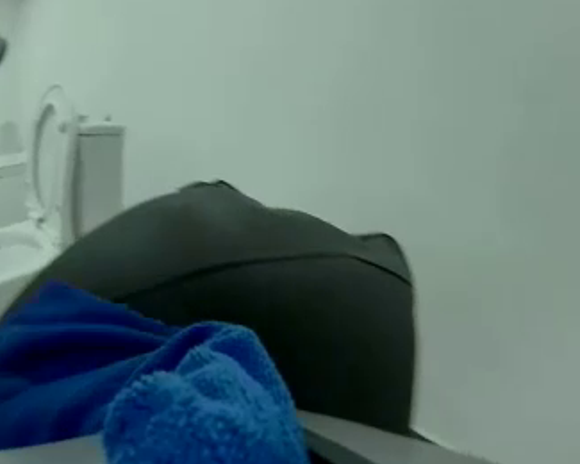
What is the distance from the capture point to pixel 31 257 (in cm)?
61.0

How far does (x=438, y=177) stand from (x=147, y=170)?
42.75 inches

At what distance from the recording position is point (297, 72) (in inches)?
28.02

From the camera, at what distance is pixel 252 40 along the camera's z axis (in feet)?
2.468

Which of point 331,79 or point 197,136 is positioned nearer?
point 331,79

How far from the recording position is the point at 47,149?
599 millimetres

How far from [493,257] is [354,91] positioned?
1.652 ft

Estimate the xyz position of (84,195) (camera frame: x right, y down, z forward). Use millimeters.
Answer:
(-514, -112, 571)

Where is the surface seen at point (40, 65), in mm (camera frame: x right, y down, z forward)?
(-2055, -1584, 1607)

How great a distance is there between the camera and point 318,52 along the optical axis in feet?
2.212

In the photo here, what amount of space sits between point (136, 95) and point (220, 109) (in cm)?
53.1

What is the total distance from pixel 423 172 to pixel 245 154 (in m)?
0.506

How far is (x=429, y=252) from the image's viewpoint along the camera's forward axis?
2.069ft

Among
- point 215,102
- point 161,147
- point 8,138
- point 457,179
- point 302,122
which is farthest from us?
point 8,138

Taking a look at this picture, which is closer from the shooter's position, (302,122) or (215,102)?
(302,122)

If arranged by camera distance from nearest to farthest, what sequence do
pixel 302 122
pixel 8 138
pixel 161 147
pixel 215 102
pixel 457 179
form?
pixel 457 179
pixel 302 122
pixel 215 102
pixel 161 147
pixel 8 138

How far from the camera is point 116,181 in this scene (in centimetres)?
63.6

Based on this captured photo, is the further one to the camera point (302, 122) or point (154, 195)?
point (154, 195)

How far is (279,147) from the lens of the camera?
0.777 meters

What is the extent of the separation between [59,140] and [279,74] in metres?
0.605

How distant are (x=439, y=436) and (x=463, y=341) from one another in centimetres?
34.0

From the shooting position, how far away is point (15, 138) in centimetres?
147.9

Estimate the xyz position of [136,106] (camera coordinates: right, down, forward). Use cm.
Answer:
(-66.0, -59.2, 105.9)
